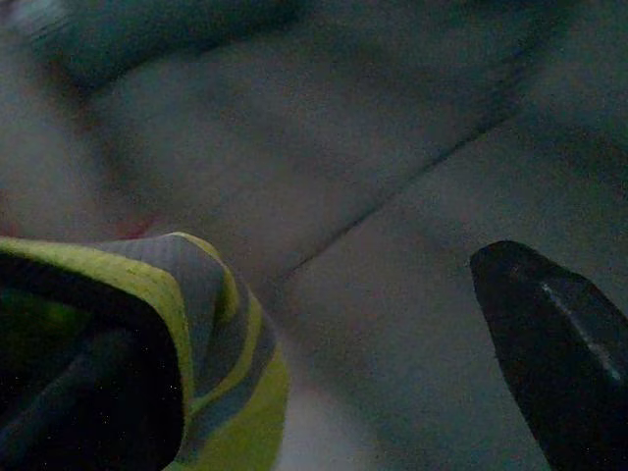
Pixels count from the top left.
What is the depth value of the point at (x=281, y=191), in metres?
Approx. 0.504 metres.
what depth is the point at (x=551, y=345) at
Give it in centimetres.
Approx. 6.7 centimetres.
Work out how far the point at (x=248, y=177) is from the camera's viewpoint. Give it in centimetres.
Approx. 52.6 centimetres.
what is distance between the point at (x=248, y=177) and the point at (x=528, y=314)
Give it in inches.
Approx. 18.8 inches.
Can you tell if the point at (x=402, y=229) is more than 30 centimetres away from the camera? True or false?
True.
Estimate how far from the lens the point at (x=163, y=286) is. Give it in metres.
Approx. 0.079 metres.
